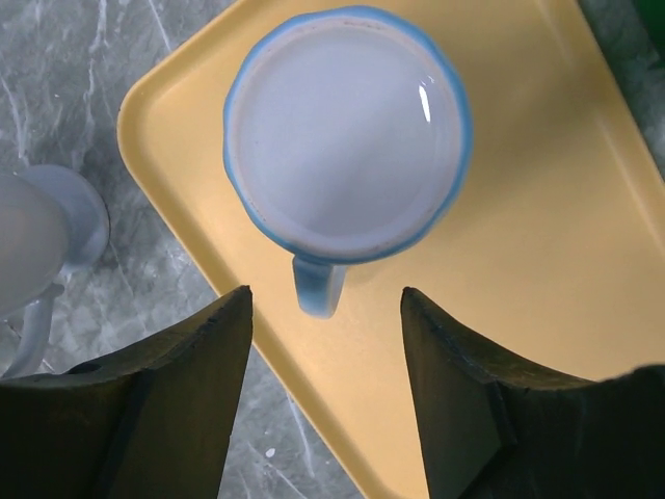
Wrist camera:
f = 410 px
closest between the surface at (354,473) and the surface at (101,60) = The surface at (101,60).
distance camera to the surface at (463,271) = 8.7 inches.
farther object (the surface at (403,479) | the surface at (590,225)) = The surface at (403,479).
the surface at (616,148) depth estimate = 7.7 inches.
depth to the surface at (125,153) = 8.3 inches.
